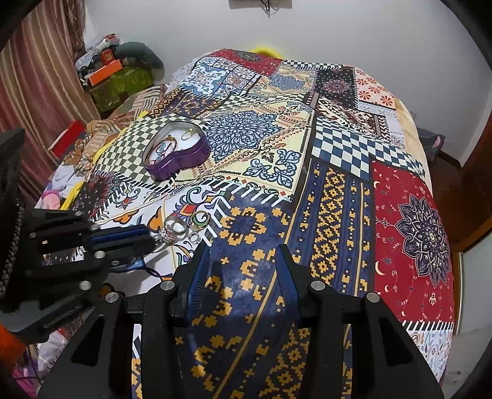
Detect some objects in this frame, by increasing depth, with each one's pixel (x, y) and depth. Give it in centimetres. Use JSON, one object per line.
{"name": "silver ring", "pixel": [165, 238], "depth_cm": 16.6}
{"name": "silver ring", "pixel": [175, 219], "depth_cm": 17.7}
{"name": "purple heart-shaped box", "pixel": [192, 156], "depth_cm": 25.2}
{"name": "orange box", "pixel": [106, 71], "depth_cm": 90.6}
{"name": "green box", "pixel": [109, 94], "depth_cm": 110.7}

